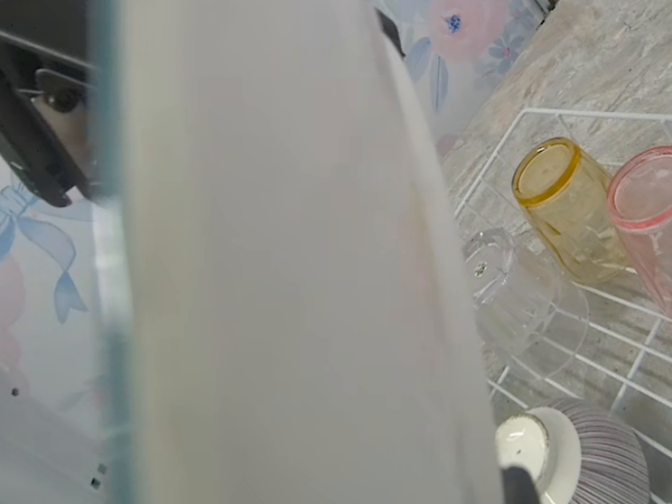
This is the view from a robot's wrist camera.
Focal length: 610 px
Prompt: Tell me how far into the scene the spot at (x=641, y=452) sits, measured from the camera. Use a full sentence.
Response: By my estimate, the spot at (x=641, y=452) is 36.1 centimeters from the camera.

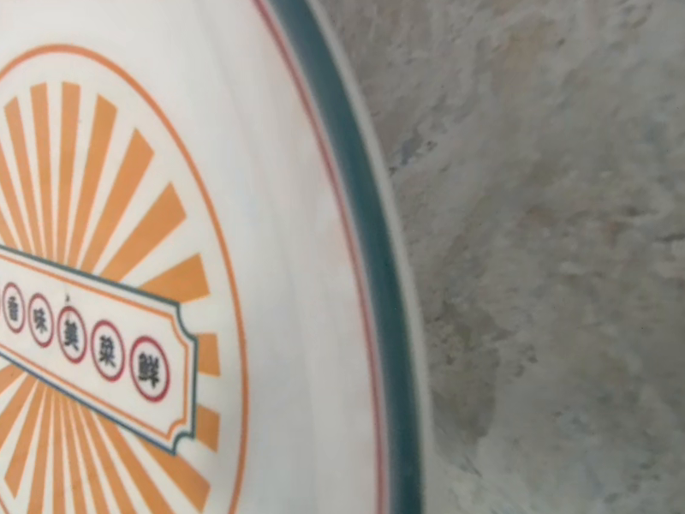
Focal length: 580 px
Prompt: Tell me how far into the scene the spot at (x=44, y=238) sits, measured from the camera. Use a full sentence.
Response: By my estimate, the spot at (x=44, y=238) is 13.0 centimeters from the camera.

